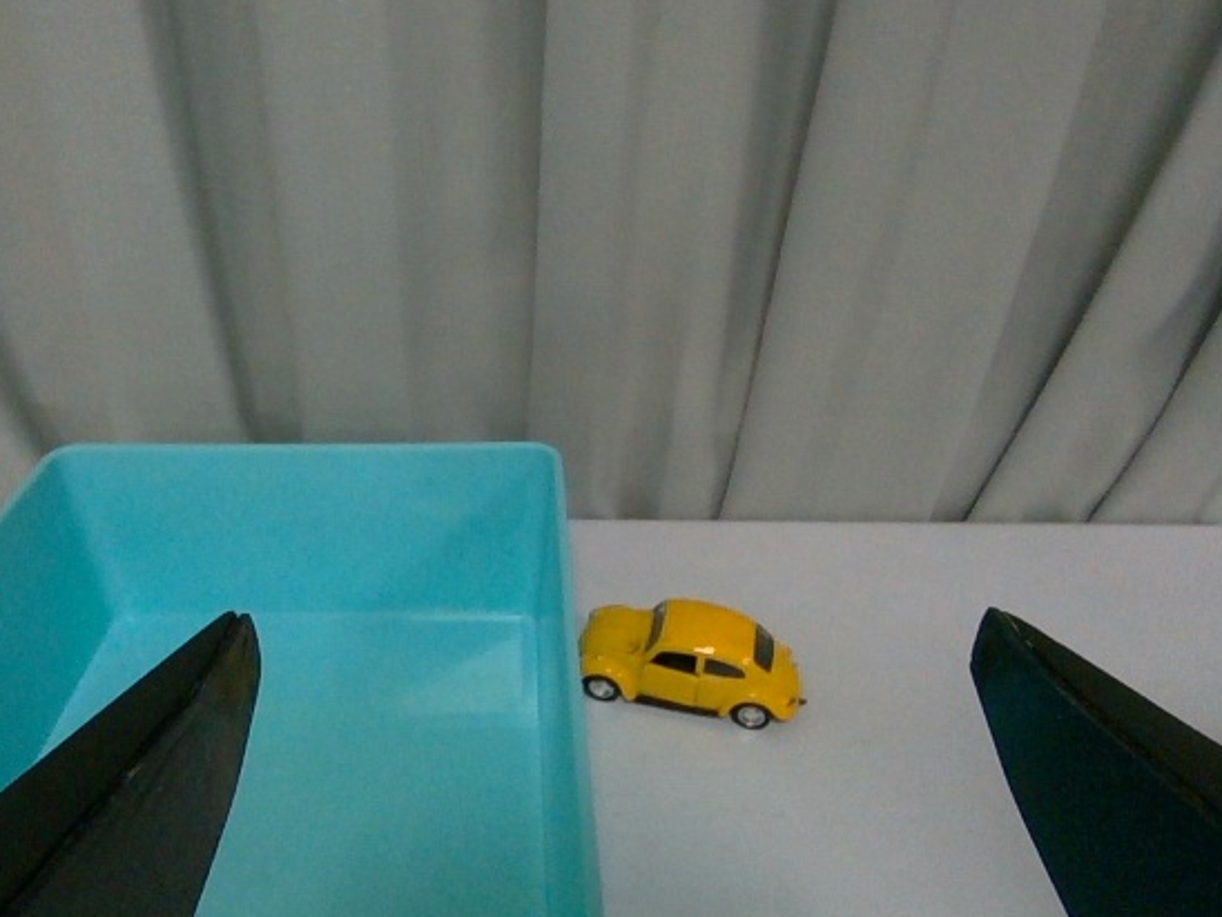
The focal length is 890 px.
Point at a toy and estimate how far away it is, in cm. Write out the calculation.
Location: (692, 654)
Endpoints: (685, 707), (704, 604)
Apparent span = sqrt((704 - 685)**2 + (707 - 604)**2) = 105 px
Real span ~ 4.8 cm
Distance = focal length * real span / apparent span = 890 * 4.8 / 105 = 40.7 cm
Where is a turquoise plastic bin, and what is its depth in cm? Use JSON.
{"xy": [411, 815], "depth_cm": 37.0}
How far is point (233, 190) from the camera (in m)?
0.436
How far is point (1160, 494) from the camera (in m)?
0.539
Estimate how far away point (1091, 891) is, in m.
0.083
